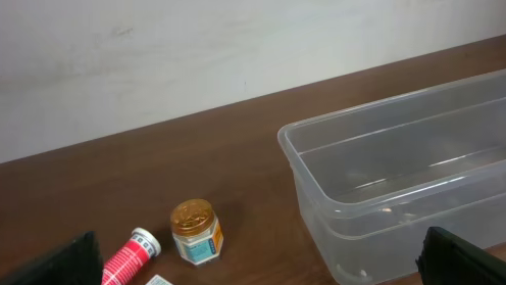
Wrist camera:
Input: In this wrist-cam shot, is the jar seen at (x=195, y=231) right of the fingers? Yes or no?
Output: No
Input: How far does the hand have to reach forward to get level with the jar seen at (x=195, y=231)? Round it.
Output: Approx. 15cm
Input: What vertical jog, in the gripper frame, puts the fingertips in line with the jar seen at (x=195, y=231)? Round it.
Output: Down by 14cm
